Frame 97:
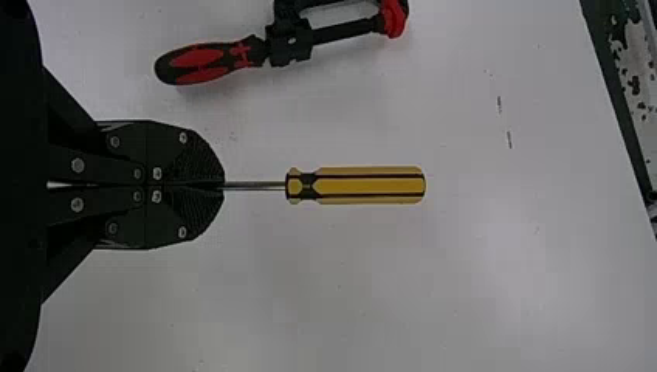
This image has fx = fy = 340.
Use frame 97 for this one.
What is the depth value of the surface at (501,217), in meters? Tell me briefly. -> 0.328 metres or so.
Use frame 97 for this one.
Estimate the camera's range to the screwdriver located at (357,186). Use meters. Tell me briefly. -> 0.192 metres, roughly.
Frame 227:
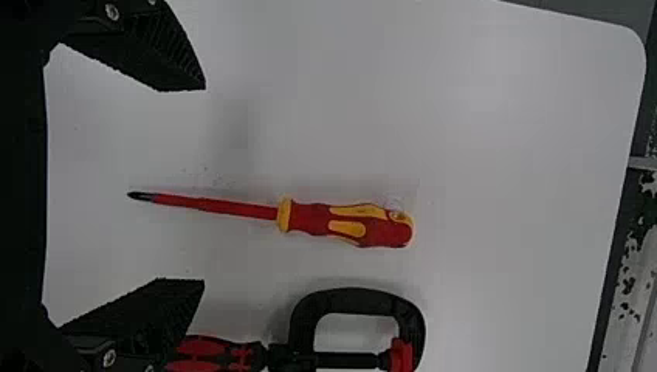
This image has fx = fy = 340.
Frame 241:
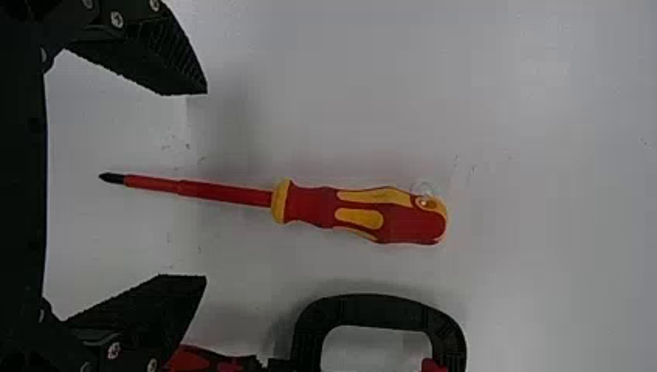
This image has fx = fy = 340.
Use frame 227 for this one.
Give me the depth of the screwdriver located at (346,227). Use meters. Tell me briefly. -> Its depth is about 0.236 metres.
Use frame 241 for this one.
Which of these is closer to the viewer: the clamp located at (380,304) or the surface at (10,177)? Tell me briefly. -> The surface at (10,177) is nearer the lens.
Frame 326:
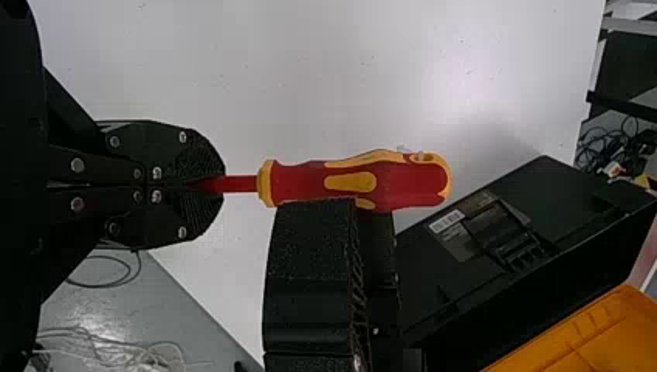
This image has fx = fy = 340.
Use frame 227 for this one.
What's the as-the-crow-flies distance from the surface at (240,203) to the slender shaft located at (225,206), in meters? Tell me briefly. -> Around 0.011 metres.
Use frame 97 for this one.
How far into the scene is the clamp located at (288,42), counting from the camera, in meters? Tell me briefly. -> 0.242 metres or so.
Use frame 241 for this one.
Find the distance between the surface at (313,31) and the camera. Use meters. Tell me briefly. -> 0.194 metres.
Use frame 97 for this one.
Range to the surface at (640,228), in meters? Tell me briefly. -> Estimated at 0.371 metres.
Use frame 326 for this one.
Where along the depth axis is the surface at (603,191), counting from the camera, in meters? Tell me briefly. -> I'd say 0.407 metres.
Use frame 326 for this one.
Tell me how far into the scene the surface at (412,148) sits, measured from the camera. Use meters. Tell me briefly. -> Somewhere near 0.407 metres.
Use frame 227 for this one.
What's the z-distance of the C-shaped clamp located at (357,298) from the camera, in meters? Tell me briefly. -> That's 0.264 metres.
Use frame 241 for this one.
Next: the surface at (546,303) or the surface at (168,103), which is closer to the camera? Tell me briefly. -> It's the surface at (168,103).
